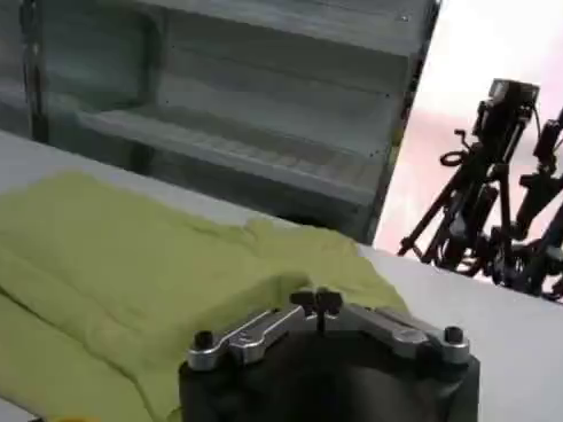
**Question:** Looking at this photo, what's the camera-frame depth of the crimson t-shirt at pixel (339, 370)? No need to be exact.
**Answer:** No crimson t-shirt visible.

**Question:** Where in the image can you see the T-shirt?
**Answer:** (109, 258)

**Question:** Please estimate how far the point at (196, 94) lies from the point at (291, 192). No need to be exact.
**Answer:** ~50 cm.

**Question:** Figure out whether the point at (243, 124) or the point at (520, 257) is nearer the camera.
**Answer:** The point at (520, 257).

